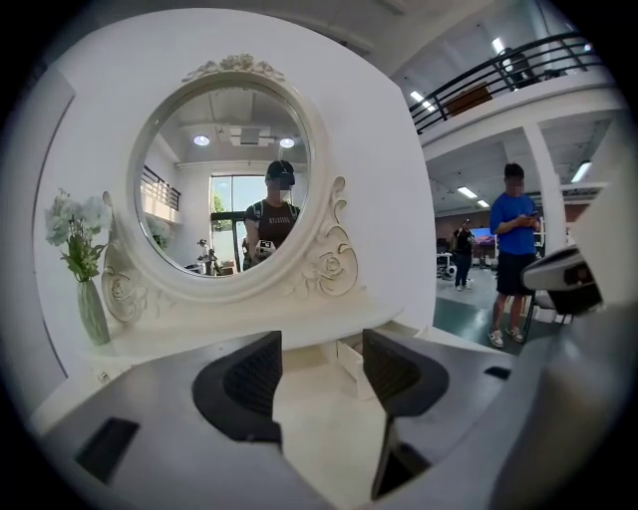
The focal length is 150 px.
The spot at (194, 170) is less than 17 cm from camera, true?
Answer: No.
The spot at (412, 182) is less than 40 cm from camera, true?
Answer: No.
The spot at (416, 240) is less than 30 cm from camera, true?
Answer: No.
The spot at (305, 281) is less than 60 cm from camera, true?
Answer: Yes.
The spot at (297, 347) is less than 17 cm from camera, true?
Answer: No.
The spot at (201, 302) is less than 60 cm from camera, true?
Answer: Yes.
